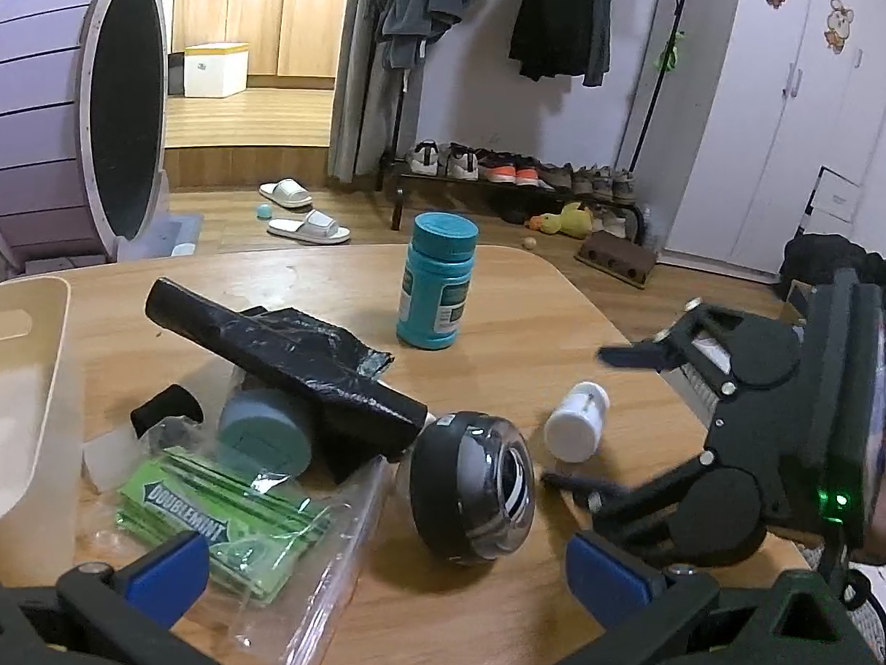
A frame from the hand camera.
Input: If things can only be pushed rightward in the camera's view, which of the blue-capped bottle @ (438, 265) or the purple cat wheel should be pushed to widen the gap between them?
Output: the blue-capped bottle
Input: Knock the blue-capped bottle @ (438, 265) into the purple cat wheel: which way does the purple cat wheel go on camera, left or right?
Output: left
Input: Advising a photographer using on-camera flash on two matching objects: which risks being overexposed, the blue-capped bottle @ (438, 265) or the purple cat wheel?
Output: the blue-capped bottle
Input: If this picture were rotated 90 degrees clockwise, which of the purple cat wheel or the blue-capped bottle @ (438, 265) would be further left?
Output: the blue-capped bottle
